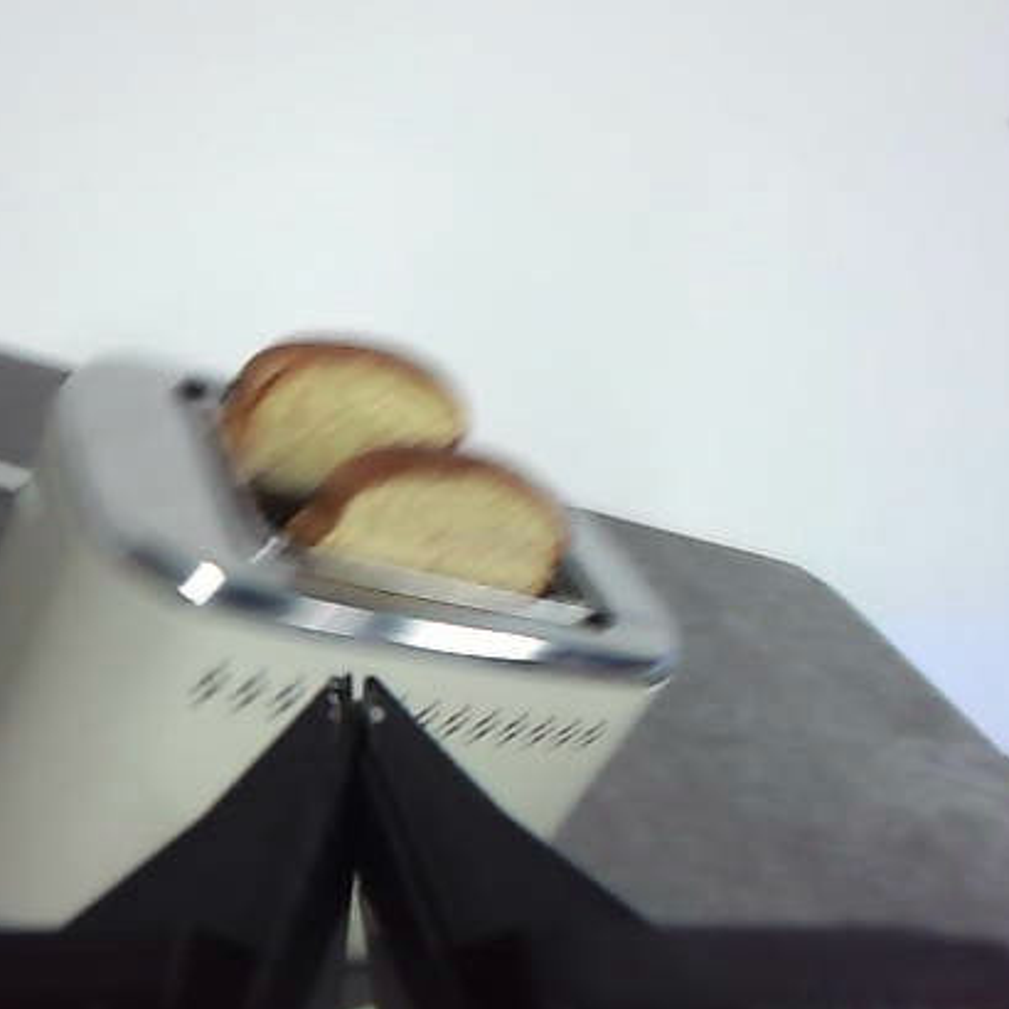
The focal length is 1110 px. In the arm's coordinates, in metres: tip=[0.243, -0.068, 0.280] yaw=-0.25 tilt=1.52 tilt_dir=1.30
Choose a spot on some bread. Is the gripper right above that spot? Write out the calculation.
Bread: at (311, 402)
Where the gripper would land: below the picture
Offset right in the picture ≈ 0.013 m
Offset up in the picture ≈ 0.296 m
Picture right, in the arm's axes = (cos(yaw), sin(yaw)) = (cos(-0.25), sin(-0.25)) = (0.969, -0.247)
Picture up, in the arm's axes = (-sin(yaw), cos(yaw)) = (0.247, 0.969)
Move = offset right · picture right + offset up · picture up = 0.013 · (0.969, -0.247) + 0.296 · (0.247, 0.969) = (0.086, 0.284) m
New position = tip + move = (0.243, -0.068) + (0.086, 0.284) = (0.329, 0.216) m
Distance to move = √(0.086² + 0.284²) = 0.297 m
Lined up (within 0.02 m)? 0.297 ≥ 0.02, so no
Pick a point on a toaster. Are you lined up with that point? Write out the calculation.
Toaster: at (151, 636)
Where the gripper would land: below the picture
Offset right in the picture ≈ -0.013 m
Offset up in the picture ≈ 0.183 m
Picture right, in the arm's axes = (cos(yaw), sin(yaw)) = (cos(-0.25), sin(-0.25)) = (0.969, -0.247)
Picture up, in the arm's axes = (-sin(yaw), cos(yaw)) = (0.247, 0.969)
Move = offset right · picture right + offset up · picture up = -0.013 · (0.969, -0.247) + 0.183 · (0.247, 0.969) = (0.033, 0.181) m
New position = tip + move = (0.243, -0.068) + (0.033, 0.181) = (0.276, 0.113) m
Distance to move = √(0.033² + 0.181²) = 0.184 m
Lined up (within 0.02 m)? 0.184 ≥ 0.02, so no
